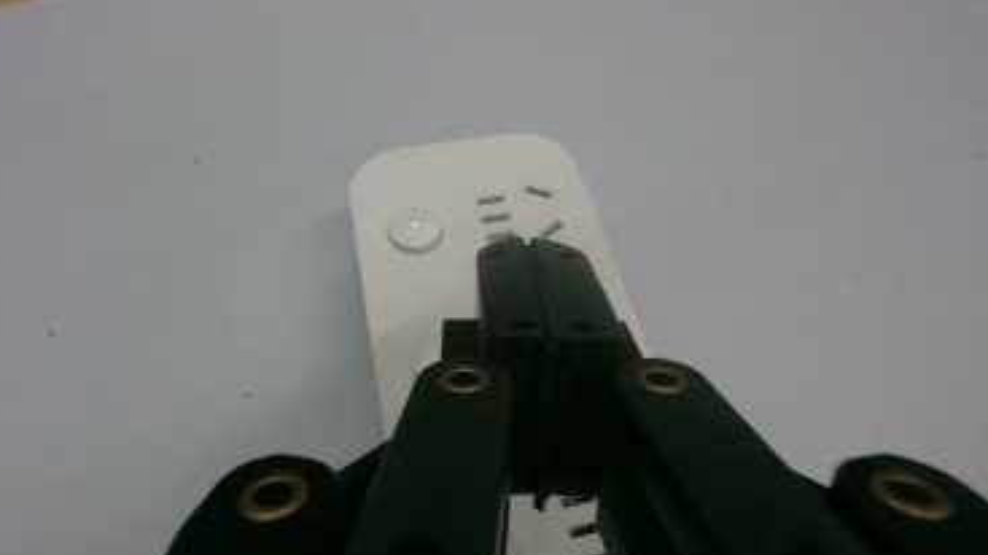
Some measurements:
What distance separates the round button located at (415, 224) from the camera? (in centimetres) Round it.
16 cm
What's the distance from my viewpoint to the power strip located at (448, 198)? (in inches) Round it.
6 in
